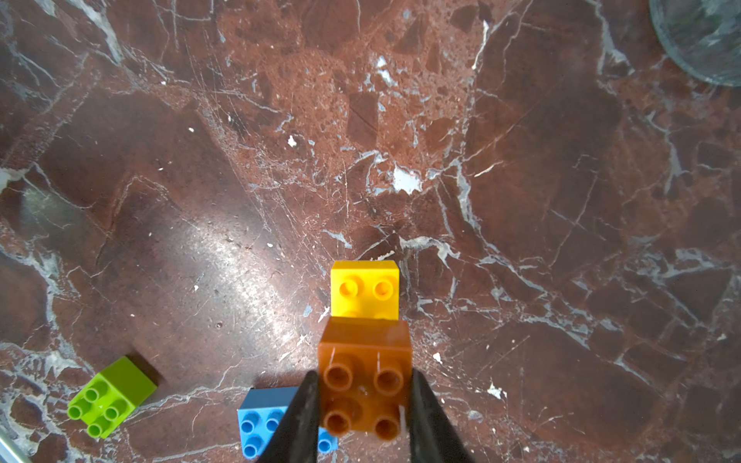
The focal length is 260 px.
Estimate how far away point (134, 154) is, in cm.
16.9
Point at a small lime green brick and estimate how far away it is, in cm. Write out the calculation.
Position in the image: (119, 388)
Opposite edges: (91, 380), (127, 416)
Size in pixels = √((127 − 91)² + (416 − 380)²) = 51 px
Physical size ≈ 3.1 cm
Depth = focal length × physical size / size in pixels = 260 × 3.1 / 51 = 15.8 cm
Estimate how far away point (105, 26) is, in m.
0.16
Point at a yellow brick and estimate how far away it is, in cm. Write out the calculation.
Position in the image: (364, 280)
Opposite edges: (331, 290), (398, 290)
Size in pixels = 398 − 331 = 67 px
Physical size ≈ 3.1 cm
Depth = focal length × physical size / size in pixels = 260 × 3.1 / 67 = 12.0 cm
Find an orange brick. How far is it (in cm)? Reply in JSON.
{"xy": [364, 351], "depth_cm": 8.8}
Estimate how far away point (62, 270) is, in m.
0.18
